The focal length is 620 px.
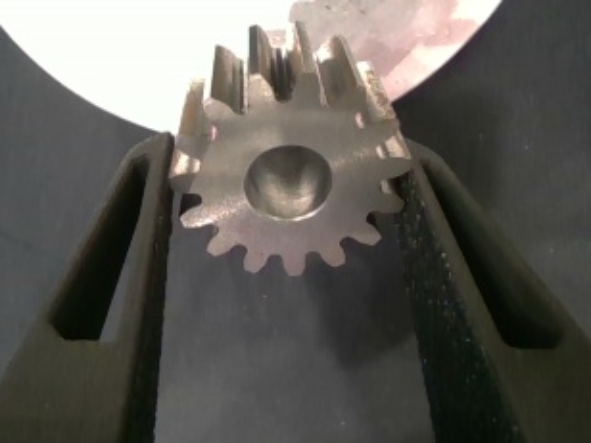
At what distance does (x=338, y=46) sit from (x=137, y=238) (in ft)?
0.19

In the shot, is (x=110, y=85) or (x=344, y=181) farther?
(x=110, y=85)

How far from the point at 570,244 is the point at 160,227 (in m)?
0.14

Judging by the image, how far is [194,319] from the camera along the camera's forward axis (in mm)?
202

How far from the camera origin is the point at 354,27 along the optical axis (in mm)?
145

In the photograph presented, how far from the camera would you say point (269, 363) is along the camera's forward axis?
21.3 centimetres

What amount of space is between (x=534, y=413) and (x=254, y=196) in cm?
5.9

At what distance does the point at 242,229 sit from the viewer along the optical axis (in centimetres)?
11.7

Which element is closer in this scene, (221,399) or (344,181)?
(344,181)

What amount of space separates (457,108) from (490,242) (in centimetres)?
7.7

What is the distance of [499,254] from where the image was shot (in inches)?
3.75

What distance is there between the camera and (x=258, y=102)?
10.2 cm

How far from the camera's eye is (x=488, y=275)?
0.311ft

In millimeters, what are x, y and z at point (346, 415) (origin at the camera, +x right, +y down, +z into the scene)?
(17, 67, 225)

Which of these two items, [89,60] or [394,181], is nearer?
[394,181]

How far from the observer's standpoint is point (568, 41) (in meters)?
0.16

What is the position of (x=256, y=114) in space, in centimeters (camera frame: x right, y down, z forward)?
(-0.7, -1.8, 10.2)
